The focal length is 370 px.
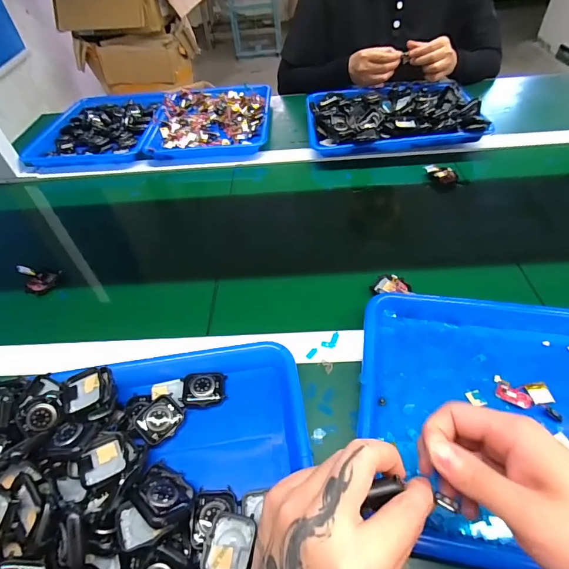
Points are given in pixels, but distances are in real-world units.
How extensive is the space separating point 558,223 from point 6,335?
177.9cm

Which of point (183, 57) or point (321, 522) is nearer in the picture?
point (321, 522)

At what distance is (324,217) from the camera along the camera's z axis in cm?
153.2

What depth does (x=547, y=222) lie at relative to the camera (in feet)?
4.736

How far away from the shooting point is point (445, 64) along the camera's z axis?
73.5cm

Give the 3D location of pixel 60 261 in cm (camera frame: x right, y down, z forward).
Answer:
(-51.5, -5.2, 85.1)

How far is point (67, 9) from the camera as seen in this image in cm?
152.7

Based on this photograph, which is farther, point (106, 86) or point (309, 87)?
point (106, 86)

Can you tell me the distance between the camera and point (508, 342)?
412 mm

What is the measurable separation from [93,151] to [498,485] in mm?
847

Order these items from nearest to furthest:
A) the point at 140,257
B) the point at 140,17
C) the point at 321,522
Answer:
1. the point at 321,522
2. the point at 140,257
3. the point at 140,17

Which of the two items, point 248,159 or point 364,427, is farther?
point 248,159

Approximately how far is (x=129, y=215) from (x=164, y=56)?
98.3cm

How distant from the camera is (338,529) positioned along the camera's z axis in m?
0.182

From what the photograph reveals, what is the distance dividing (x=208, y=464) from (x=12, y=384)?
0.711 ft

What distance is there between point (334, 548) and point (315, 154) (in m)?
0.637

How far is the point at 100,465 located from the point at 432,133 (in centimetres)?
69.5

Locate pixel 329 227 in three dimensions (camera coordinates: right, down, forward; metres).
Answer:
(0.191, -0.241, 1.567)

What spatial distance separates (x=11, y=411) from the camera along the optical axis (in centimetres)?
35.2

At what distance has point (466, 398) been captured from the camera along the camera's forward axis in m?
0.367

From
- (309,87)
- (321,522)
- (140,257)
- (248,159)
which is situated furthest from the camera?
(140,257)

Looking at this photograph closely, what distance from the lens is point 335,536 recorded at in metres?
0.180

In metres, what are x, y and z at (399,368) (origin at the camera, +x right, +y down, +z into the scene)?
(0.122, 0.089, 0.392)
